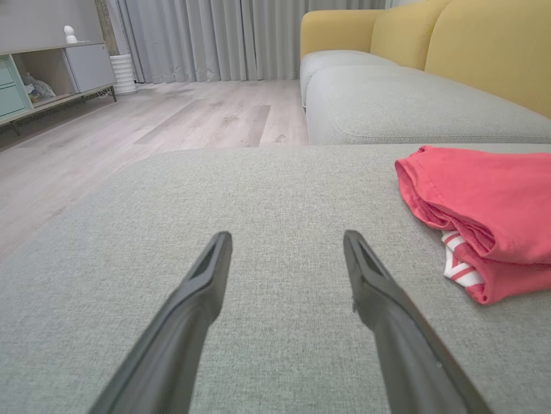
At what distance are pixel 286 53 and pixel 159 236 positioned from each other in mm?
3585

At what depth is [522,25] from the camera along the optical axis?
30.59 inches

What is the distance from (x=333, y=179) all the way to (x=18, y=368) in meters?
0.291

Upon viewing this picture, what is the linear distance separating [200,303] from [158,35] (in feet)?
13.189

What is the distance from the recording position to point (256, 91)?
113.24 inches

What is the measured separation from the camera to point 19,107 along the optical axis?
1.700 metres

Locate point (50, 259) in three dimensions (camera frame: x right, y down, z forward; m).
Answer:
(-0.195, 0.045, 0.242)

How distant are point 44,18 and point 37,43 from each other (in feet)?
0.811

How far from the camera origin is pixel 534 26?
731 millimetres

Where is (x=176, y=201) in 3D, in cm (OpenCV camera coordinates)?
(-10.3, -0.6, 29.7)

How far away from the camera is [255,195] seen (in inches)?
11.50

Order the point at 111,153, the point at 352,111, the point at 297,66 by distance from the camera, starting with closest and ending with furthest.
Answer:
1. the point at 352,111
2. the point at 111,153
3. the point at 297,66

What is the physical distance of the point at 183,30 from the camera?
3264mm

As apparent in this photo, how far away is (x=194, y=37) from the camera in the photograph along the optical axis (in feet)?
10.803

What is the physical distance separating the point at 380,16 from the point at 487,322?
105.77 inches

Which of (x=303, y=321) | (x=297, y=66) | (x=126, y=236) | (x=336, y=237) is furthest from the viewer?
(x=297, y=66)

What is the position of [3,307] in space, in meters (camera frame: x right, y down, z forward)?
(-0.200, 0.074, 0.200)

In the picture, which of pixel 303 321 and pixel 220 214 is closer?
pixel 303 321

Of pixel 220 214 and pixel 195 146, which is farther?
pixel 195 146

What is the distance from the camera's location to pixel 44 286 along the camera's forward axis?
212 millimetres

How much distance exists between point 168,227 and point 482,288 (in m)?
0.246

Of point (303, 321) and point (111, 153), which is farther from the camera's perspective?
point (111, 153)

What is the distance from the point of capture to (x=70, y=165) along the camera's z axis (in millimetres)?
1392
